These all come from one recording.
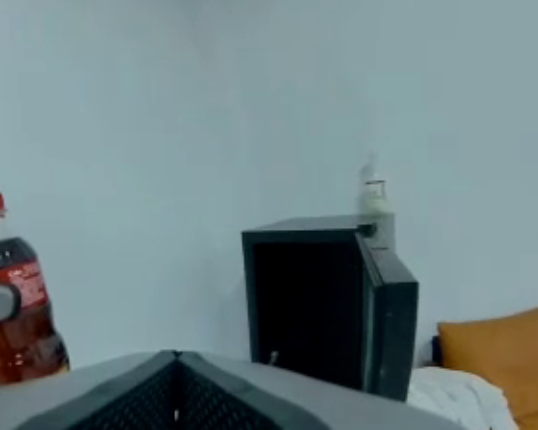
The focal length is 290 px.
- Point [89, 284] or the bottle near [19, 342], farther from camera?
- Point [89, 284]
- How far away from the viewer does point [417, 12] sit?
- 33.7 inches
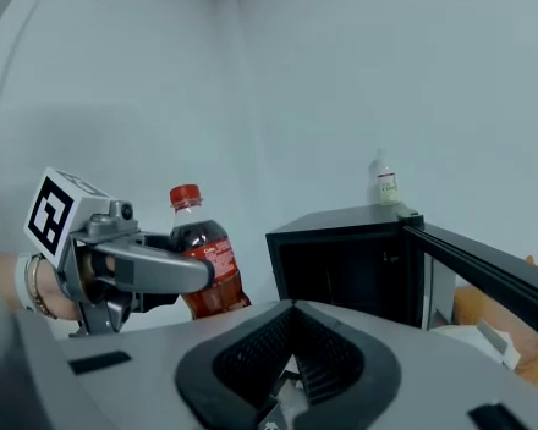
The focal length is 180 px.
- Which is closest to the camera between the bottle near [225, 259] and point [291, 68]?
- The bottle near [225, 259]
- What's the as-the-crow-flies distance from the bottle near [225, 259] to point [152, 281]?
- 2.5 inches
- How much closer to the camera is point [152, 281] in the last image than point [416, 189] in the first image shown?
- 32.7 inches
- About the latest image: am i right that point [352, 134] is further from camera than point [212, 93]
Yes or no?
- No
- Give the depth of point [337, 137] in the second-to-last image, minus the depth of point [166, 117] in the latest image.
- 16.3 inches
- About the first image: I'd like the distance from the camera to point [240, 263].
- 48.7 inches
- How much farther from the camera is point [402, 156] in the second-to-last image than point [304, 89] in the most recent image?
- 10.7 inches
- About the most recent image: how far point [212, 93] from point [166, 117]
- 11.9 inches
